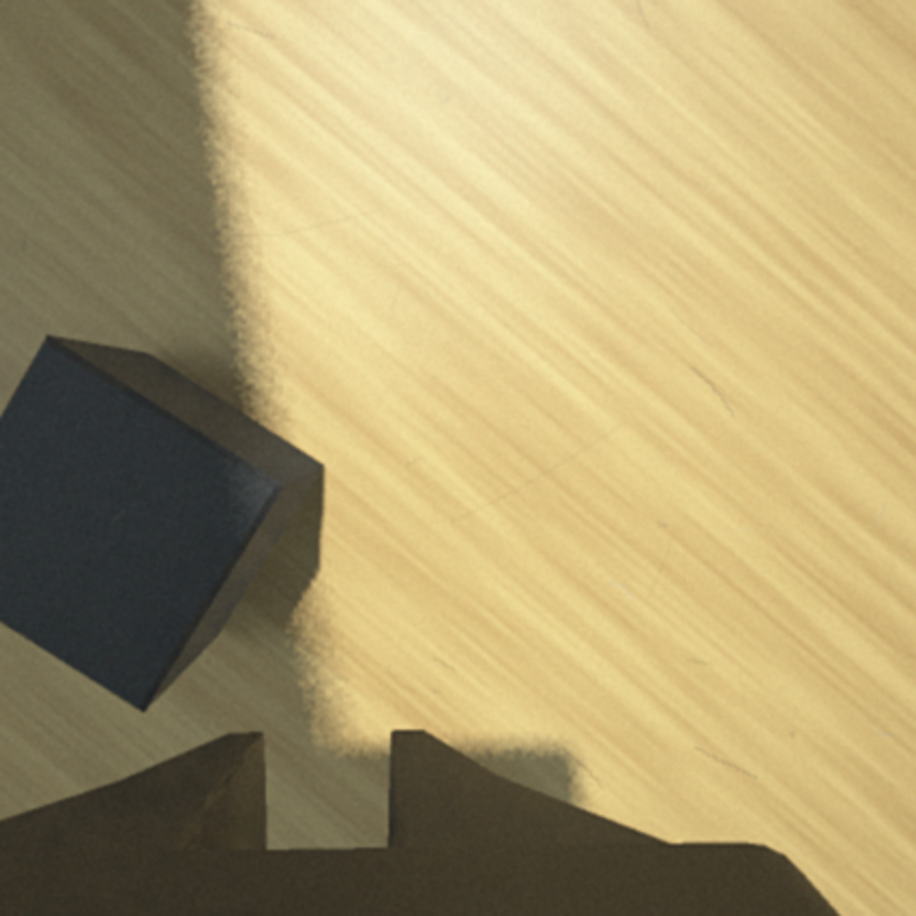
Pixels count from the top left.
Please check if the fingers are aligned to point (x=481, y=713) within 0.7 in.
No.
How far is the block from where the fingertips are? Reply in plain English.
Straight-line range from the fingertips to the block: 2.1 in.
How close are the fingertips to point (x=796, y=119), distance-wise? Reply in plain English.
Straight-line range from the fingertips to point (x=796, y=119): 5.9 in.
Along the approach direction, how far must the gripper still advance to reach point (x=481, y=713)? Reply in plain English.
The gripper's remaining advance to be level with point (x=481, y=713) is 2.1 in.
